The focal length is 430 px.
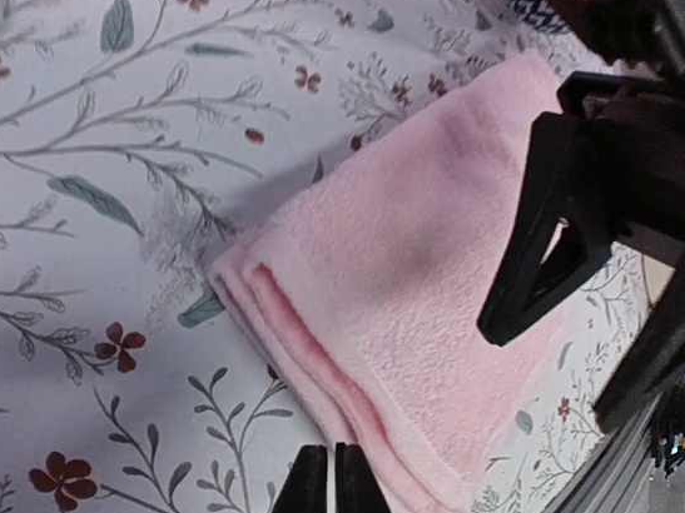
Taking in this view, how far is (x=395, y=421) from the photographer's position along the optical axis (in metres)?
0.148

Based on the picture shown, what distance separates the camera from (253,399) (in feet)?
0.449

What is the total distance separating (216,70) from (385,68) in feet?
0.316

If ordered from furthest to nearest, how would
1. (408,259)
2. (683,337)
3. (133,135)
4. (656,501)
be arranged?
1. (656,501)
2. (408,259)
3. (133,135)
4. (683,337)

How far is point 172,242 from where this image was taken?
131mm

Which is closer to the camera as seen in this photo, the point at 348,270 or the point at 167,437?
the point at 167,437

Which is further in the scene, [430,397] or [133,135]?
[430,397]

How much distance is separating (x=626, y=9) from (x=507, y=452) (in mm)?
218

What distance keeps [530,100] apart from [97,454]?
11.64 inches

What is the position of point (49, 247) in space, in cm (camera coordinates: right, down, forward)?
(-8.7, -0.2, 10.7)

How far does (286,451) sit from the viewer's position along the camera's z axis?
0.139 m

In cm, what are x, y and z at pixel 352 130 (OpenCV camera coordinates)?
(0.5, -5.6, 18.6)

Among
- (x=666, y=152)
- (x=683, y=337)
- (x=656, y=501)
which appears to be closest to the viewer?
(x=683, y=337)

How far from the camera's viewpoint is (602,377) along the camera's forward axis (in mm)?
303

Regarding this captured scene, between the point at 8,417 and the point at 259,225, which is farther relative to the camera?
the point at 259,225

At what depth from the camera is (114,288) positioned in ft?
0.384

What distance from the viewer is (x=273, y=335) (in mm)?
135

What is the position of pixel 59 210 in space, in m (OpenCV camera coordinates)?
(-0.086, -0.014, 0.110)

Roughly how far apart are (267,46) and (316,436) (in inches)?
6.27

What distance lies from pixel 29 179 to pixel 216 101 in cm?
7.4

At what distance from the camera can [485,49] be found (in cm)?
28.4

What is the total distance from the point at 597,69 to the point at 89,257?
25.17 inches

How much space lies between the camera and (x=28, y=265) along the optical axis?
0.335ft
